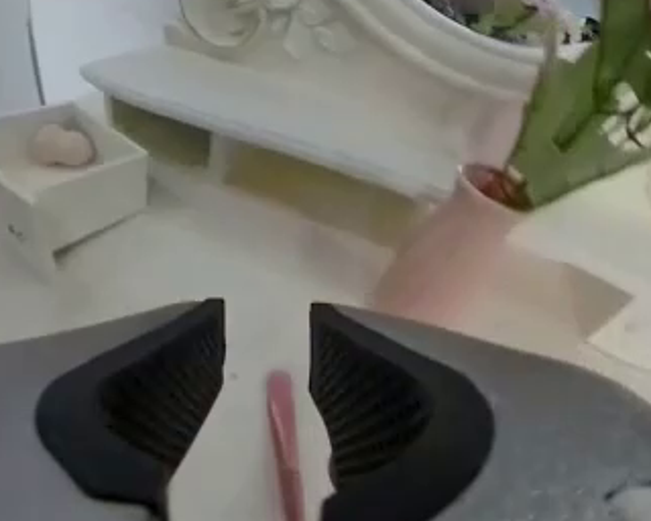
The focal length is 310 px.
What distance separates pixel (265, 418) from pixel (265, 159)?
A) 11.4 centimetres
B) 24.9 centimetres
B
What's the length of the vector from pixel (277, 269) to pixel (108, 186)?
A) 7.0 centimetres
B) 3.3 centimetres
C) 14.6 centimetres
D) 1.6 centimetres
C
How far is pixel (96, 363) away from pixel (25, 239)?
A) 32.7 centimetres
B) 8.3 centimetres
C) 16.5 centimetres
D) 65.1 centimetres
C
